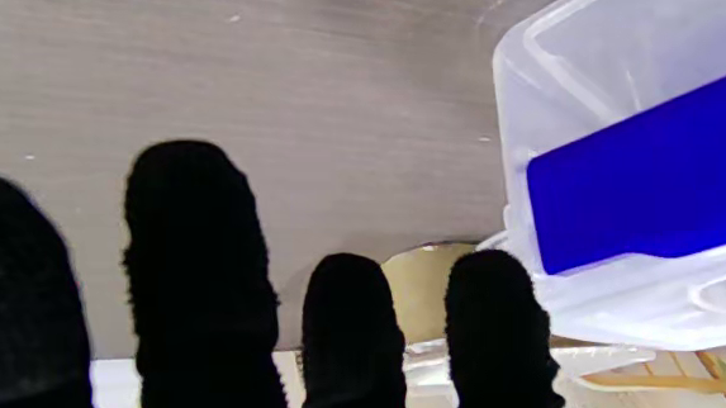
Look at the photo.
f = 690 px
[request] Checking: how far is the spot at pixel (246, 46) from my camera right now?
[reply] roughly 175 millimetres
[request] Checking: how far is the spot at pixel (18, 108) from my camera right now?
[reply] roughly 184 millimetres
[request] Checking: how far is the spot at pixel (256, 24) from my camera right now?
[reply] roughly 169 millimetres
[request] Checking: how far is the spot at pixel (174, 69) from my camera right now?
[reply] roughly 179 millimetres
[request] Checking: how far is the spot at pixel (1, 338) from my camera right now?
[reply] roughly 59 millimetres
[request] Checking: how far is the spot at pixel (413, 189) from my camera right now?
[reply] roughly 269 millimetres
